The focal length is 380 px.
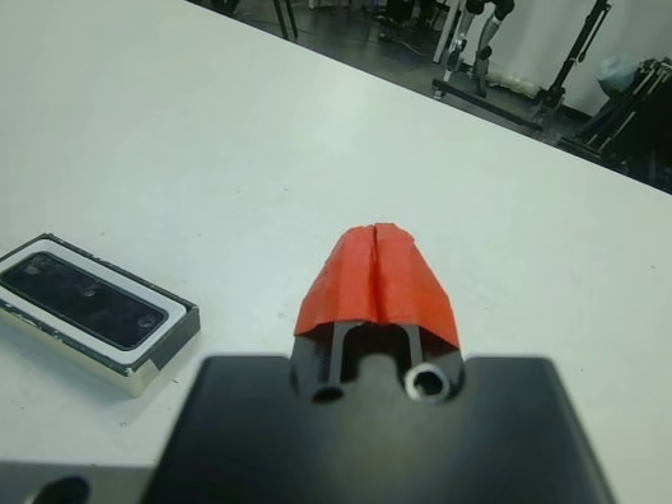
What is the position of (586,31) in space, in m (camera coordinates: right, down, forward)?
(1.575, -1.396, 2.298)

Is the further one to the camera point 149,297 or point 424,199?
point 424,199

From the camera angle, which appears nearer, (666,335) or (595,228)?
(666,335)

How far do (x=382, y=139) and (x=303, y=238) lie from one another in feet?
0.726

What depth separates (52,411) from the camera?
0.613ft

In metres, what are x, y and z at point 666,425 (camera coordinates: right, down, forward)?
(0.224, 0.118, 0.231)

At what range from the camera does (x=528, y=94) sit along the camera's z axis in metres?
3.112

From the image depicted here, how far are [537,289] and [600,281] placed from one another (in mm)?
76

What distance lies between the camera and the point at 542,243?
0.362 metres

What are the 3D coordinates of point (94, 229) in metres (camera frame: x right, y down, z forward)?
(-0.166, -0.015, 0.279)

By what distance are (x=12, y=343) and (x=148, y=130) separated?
0.243 meters

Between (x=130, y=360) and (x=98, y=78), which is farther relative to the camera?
(x=98, y=78)

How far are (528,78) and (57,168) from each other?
11.683ft

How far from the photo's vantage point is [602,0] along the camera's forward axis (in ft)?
7.123

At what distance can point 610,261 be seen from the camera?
1.187ft

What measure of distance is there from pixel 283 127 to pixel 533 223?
29.5 cm

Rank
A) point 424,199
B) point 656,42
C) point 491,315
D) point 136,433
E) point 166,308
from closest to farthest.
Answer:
point 136,433 < point 166,308 < point 491,315 < point 424,199 < point 656,42

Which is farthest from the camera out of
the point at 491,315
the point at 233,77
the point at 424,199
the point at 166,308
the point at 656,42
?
the point at 656,42

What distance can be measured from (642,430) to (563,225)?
0.229 m

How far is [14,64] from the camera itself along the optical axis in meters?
0.440

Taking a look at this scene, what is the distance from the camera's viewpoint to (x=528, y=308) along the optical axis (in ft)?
0.957

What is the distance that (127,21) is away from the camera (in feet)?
1.968

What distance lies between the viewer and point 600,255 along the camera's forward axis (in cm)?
36.6
